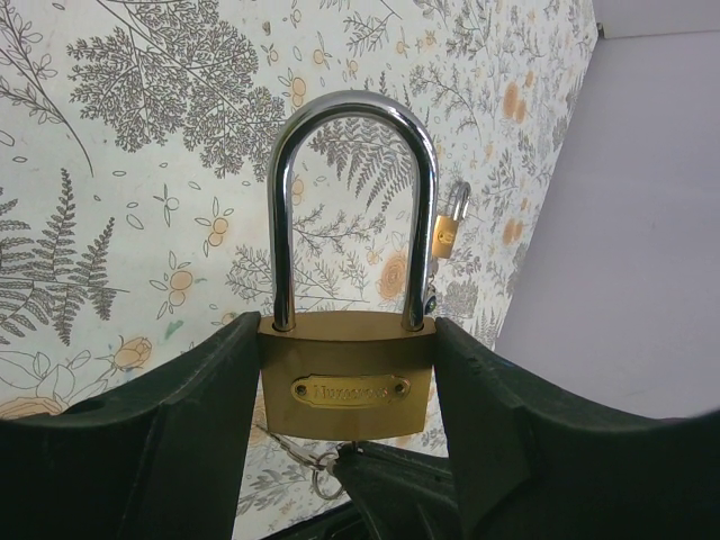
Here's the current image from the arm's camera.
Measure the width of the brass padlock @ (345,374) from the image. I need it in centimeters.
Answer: To grasp the brass padlock @ (345,374), the gripper must open about 5cm.
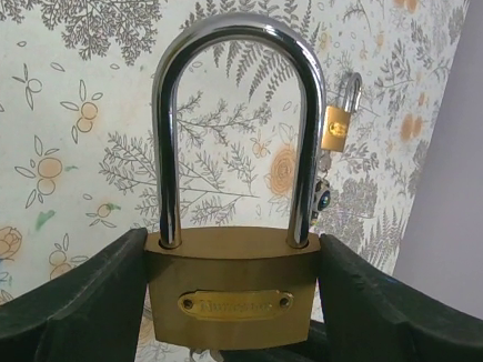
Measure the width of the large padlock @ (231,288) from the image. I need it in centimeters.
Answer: To grasp the large padlock @ (231,288), the gripper must open about 5cm.
